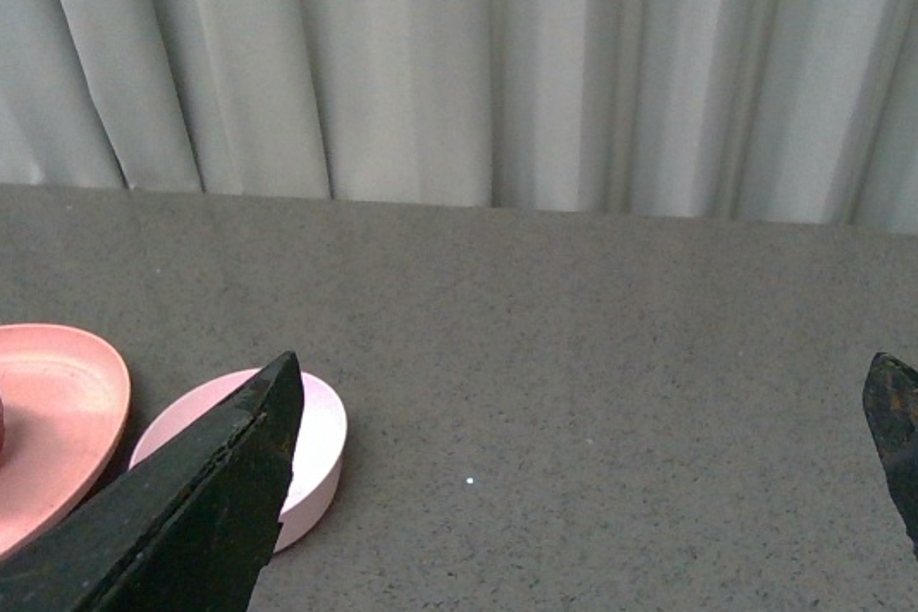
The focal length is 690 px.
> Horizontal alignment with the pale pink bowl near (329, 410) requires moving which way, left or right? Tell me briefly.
The pale pink bowl near (329, 410) is positioned to the gripper's left.
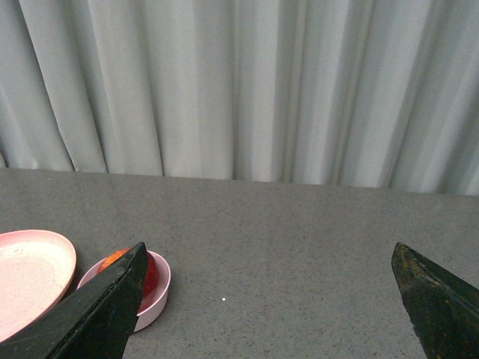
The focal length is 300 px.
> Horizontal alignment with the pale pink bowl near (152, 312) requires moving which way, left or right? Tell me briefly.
The pale pink bowl near (152, 312) is positioned to the gripper's left.
